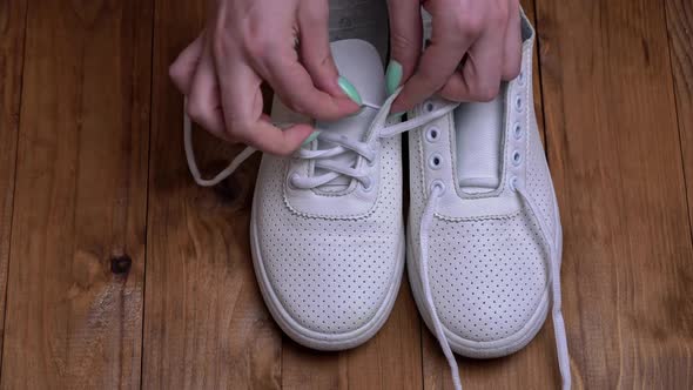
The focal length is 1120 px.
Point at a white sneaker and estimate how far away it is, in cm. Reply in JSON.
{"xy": [331, 217], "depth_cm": 71.3}
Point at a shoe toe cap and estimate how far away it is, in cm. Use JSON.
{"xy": [489, 284], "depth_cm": 70.9}
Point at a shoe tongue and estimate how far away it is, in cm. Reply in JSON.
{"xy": [370, 93], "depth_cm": 72.5}
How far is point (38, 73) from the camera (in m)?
0.80
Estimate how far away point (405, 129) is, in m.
0.72
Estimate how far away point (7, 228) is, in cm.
76.7
